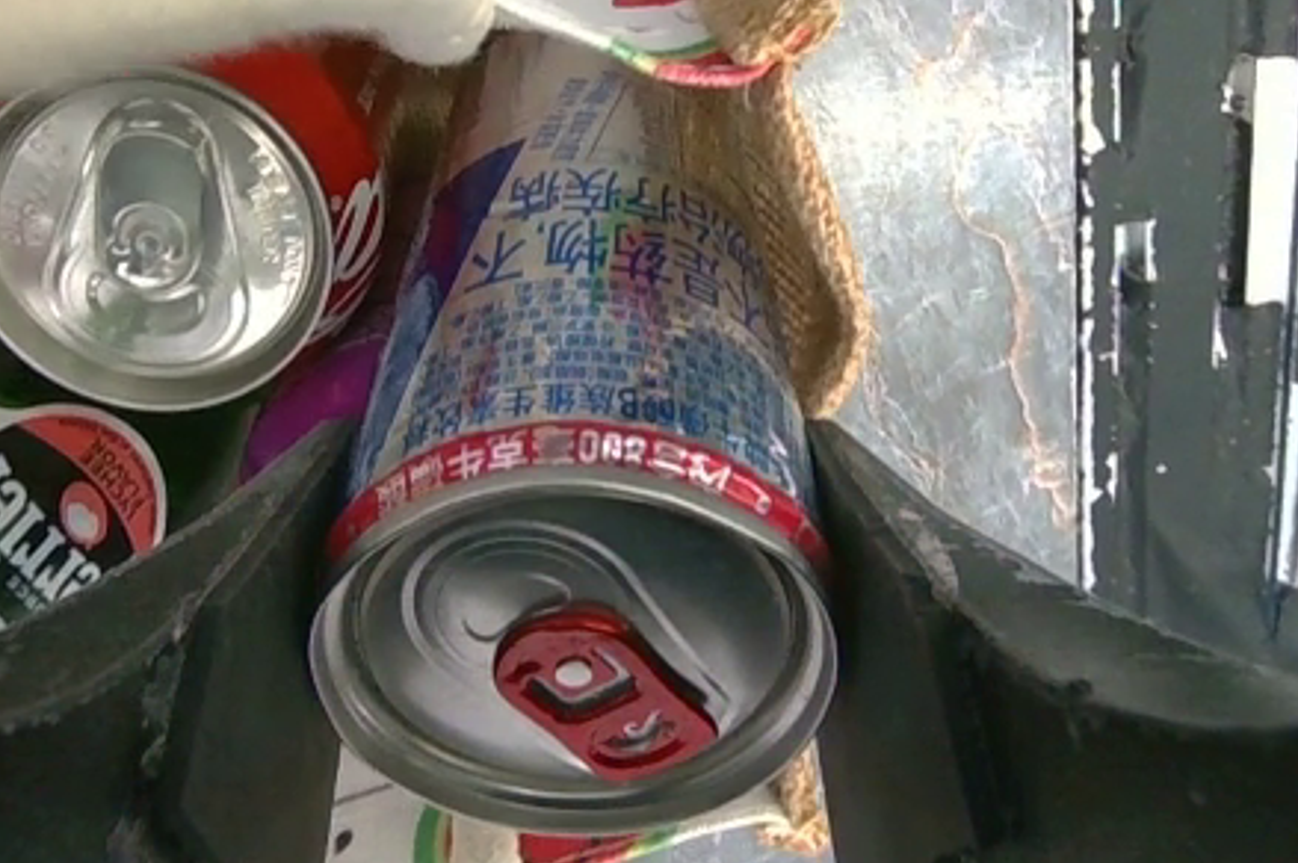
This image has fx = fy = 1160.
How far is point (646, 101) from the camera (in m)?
0.158
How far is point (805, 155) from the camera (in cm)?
13.3
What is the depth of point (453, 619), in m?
0.110
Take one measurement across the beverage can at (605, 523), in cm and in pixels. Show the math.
Real size: about 7.5 cm
Opposite edges: (520, 825), (701, 185)
Size in pixels = sqrt((701 - 520)^2 + (825 - 185)^2) = 665 px
